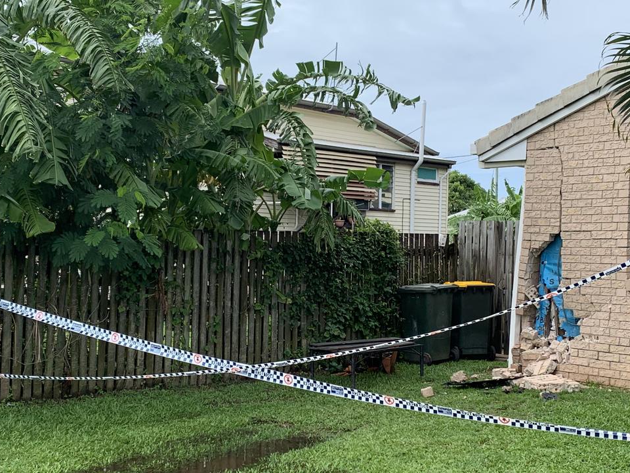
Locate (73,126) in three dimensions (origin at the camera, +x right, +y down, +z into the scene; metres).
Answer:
(-2.36, -1.07, 6.77)

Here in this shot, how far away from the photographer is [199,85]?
7.41 meters

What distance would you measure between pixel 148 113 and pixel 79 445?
10.8 feet

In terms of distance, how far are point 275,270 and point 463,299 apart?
3492mm

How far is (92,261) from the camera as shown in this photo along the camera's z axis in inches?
285

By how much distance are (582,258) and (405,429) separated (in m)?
3.91

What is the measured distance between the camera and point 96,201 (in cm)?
676

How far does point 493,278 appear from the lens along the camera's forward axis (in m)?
11.9

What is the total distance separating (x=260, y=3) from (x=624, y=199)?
5132 mm

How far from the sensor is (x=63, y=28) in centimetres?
647

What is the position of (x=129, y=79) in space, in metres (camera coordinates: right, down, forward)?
(-1.81, -1.54, 6.77)

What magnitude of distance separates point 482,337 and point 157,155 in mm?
6506

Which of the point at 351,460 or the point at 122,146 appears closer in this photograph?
the point at 351,460

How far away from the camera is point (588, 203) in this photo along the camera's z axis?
357 inches

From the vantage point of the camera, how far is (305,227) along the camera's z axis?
920 centimetres

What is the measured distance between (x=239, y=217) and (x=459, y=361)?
479 centimetres

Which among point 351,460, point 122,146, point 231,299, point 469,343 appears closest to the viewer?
point 351,460

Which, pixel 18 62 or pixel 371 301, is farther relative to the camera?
pixel 371 301

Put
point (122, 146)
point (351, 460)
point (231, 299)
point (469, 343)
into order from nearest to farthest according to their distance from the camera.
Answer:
point (351, 460) < point (122, 146) < point (231, 299) < point (469, 343)

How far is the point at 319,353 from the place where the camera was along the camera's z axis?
30.7 feet

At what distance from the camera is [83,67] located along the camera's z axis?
22.8ft

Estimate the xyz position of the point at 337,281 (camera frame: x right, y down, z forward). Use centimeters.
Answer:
(34, 67, 1032)

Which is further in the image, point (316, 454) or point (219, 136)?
point (219, 136)
